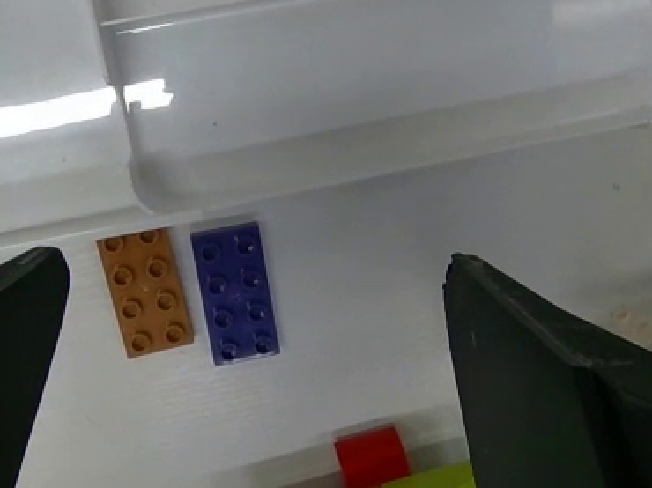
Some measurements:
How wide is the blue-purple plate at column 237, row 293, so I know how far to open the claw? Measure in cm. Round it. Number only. 3
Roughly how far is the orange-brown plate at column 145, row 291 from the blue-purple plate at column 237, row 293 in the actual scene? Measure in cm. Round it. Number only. 4
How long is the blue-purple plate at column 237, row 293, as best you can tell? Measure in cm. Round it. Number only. 6
